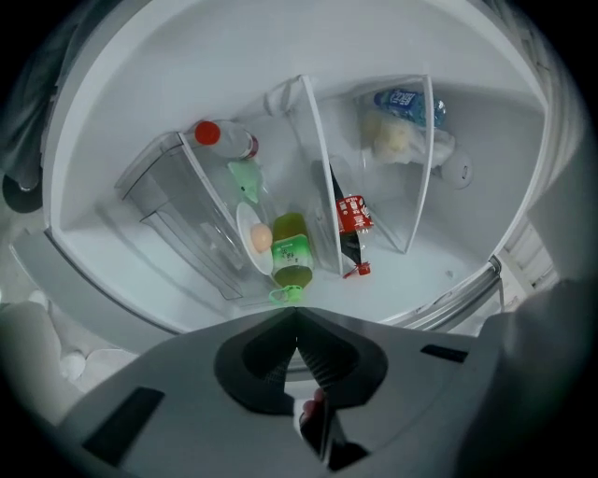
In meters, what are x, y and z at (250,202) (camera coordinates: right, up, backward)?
(-0.105, 0.084, -0.301)

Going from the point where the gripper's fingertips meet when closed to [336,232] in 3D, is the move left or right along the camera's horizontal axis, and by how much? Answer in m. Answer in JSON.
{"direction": "right", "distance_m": 0.067}

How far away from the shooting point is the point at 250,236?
252 mm

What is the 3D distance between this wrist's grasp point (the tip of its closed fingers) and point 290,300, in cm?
18.3

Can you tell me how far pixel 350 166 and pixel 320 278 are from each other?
38.5 centimetres

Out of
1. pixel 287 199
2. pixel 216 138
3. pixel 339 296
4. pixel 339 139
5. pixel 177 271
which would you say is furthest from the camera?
pixel 287 199

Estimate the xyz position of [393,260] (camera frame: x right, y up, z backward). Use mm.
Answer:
(263, -58, -344)

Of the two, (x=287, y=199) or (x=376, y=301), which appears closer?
(x=376, y=301)

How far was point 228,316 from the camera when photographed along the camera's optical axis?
32.6 cm

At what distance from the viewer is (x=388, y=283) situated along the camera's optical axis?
310 millimetres

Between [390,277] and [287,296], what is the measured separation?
261 millimetres

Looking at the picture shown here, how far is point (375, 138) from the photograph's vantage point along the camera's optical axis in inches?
12.31

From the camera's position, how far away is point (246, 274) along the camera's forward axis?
350 millimetres

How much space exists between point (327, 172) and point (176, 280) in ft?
1.095

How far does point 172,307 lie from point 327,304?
332mm

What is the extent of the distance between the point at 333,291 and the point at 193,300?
32.4cm

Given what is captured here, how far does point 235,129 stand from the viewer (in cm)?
19.4

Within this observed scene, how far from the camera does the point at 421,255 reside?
0.321 m

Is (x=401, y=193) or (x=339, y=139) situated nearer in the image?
(x=339, y=139)

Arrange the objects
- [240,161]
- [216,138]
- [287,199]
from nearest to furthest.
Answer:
[216,138]
[240,161]
[287,199]

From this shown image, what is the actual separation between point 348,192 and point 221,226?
11.23 inches

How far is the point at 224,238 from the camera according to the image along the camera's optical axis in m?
0.271

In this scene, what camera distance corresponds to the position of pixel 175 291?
0.696 ft

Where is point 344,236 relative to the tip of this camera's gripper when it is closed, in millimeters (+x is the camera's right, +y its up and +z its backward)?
(95, 60, -197)

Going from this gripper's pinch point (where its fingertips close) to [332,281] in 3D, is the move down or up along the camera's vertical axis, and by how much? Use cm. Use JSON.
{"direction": "down", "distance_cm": 5.8}

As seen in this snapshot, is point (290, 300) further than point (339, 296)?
No

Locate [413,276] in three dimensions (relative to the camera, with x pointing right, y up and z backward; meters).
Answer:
(0.293, -0.094, -0.295)
